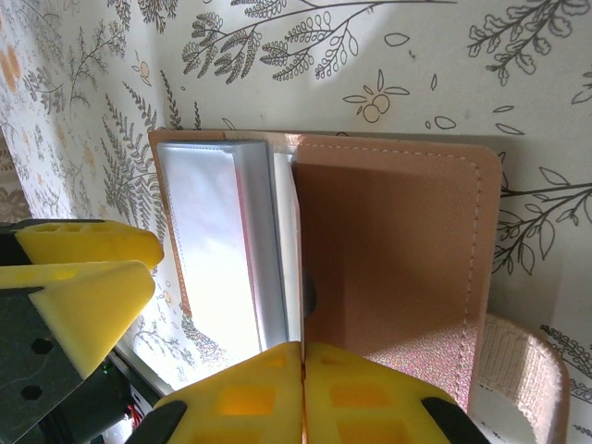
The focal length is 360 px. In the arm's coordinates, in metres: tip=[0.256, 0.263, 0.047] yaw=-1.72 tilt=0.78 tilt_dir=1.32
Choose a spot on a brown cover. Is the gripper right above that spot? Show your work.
Brown cover: at (398, 250)
Spot straight below the gripper: (363, 314)
Error right in the image ≈ 0.009 m
Error up in the image ≈ 0.025 m
Image right, in the arm's axes = (cos(yaw), sin(yaw)) = (cos(-1.72), sin(-1.72)) = (-0.149, -0.989)
Image up, in the arm's axes = (-sin(yaw), cos(yaw)) = (0.989, -0.149)
Move = error right × image right + error up × image up = 0.009 × (-0.149, -0.989) + 0.025 × (0.989, -0.149) = (0.023, -0.013) m
New position = tip + move = (0.256, 0.263) + (0.023, -0.013) = (0.279, 0.250) m
Distance to move = √(0.023² + (-0.013)²) = 0.026 m
Lined up (within 0.02 m)? 0.026 ≥ 0.02, so no
